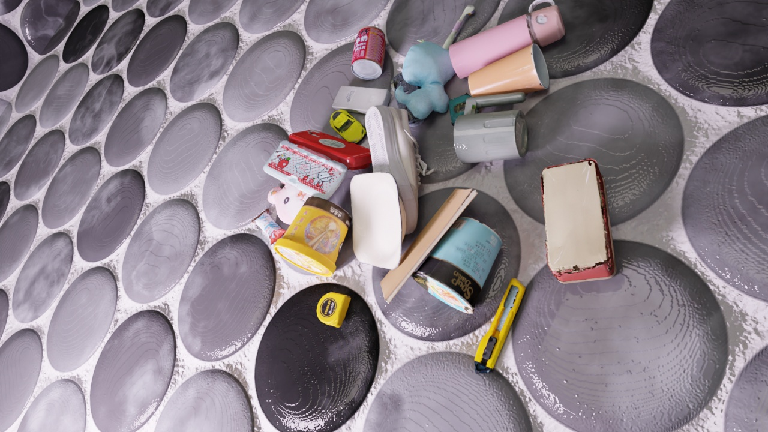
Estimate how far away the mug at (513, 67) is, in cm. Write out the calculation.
Edge pixels: (467, 80), (547, 66)
Actual size ≈ 14.0 cm
Size in pixels = √((547 − 467)² + (80 − 66)²) = 81 px
Focal length ≈ 550 px
Distance = focal length × actual size ÷ size in pixels = 550 × 14.0 ÷ 81 = 95.1 cm
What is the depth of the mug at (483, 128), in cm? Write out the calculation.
Edge pixels: (453, 128), (527, 128)
Actual size ≈ 12.4 cm
Size in pixels = 527 − 453 = 74 px
Distance = focal length × actual size ÷ size in pixels = 550 × 12.4 ÷ 74 = 92.2 cm
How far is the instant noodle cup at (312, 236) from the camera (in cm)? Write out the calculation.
Edge pixels: (333, 203), (298, 267)
Actual size ≈ 13.4 cm
Size in pixels = √((333 − 298)² + (267 − 203)²) = 73 px
Distance = focal length × actual size ÷ size in pixels = 550 × 13.4 ÷ 73 = 101.0 cm
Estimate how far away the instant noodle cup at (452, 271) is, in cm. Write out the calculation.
Edge pixels: (484, 224), (439, 300)
Actual size ≈ 13.6 cm
Size in pixels = √((484 − 439)² + (300 − 224)²) = 88 px
Distance = focal length × actual size ÷ size in pixels = 550 × 13.6 ÷ 88 = 85.0 cm
